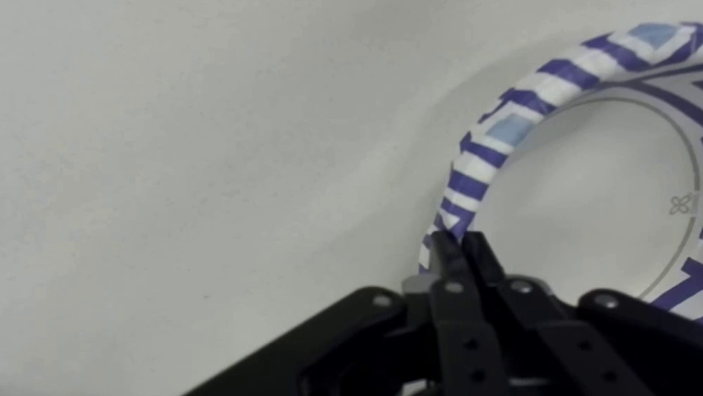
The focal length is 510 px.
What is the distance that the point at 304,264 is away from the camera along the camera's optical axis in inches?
8.33

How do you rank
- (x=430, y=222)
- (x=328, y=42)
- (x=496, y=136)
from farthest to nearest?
(x=430, y=222) → (x=328, y=42) → (x=496, y=136)

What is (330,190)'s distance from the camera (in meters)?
0.201

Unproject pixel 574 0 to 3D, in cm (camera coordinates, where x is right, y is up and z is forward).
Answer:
(7.9, 7.0, 18.3)

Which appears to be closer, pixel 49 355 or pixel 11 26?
pixel 11 26

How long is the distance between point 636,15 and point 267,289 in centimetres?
17.6

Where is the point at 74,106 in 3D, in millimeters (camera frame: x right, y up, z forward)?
(-98, 32, 185)

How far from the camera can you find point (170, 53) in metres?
0.181

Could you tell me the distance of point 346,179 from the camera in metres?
0.200

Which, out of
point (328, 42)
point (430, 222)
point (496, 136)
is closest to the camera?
point (496, 136)

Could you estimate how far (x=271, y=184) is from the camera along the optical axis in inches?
7.83

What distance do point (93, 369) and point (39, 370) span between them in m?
0.022

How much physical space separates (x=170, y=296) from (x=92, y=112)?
0.256 feet

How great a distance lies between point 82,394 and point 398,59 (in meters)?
0.197

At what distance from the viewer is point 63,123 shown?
187 mm

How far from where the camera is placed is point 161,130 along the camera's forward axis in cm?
18.9

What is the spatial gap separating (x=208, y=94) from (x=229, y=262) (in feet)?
0.221

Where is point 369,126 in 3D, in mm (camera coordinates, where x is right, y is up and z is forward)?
(7, 27, 194)

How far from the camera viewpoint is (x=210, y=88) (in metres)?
0.185

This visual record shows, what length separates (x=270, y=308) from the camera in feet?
0.714

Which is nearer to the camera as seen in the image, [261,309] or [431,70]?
[431,70]

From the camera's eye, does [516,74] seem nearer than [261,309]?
Yes
